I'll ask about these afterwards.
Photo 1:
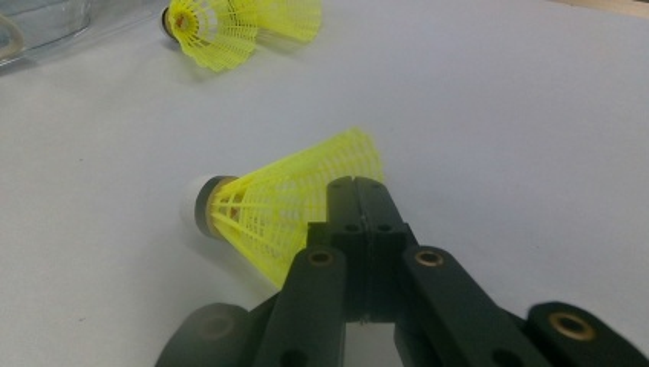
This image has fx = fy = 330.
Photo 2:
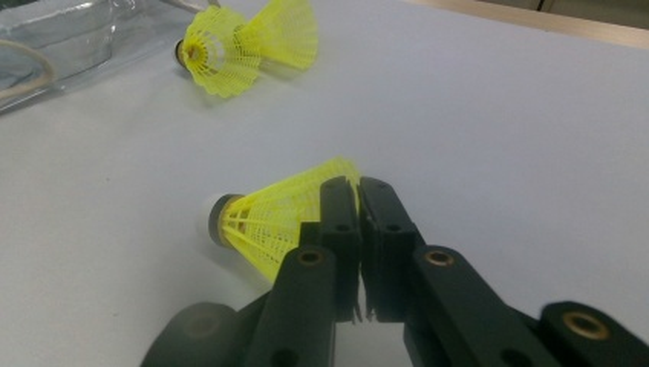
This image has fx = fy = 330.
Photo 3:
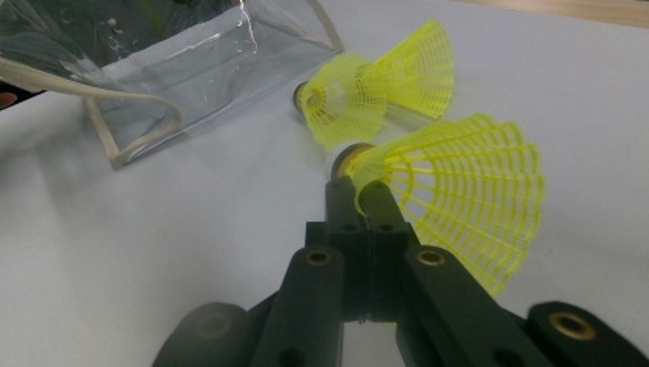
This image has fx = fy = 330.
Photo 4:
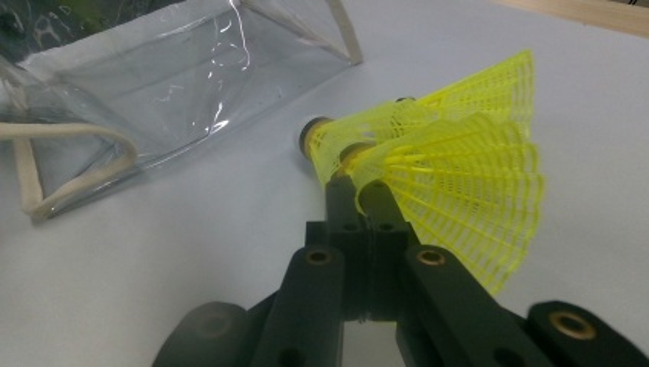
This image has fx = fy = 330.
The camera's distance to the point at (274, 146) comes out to 0.214 m.
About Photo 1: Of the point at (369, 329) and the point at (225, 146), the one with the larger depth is the point at (225, 146).
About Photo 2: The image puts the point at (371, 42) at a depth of 0.318 m.
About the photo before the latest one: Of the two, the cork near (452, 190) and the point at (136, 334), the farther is the point at (136, 334).
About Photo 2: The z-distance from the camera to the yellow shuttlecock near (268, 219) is 0.137 m.
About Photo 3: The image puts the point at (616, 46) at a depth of 0.255 m.
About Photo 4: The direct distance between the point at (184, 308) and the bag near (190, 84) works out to 0.195 m.
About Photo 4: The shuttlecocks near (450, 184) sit 0.144 m from the camera.
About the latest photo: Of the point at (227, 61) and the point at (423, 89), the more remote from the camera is the point at (227, 61).
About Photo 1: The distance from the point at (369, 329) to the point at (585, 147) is 0.159 m.
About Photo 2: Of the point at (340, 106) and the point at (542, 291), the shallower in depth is the point at (542, 291).
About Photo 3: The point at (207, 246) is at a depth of 0.205 m.
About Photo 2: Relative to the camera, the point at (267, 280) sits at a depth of 0.159 m.
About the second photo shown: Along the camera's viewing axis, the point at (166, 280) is 0.162 m out.
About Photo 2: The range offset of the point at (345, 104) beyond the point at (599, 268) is 0.098 m.
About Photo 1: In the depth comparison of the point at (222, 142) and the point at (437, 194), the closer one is the point at (437, 194).
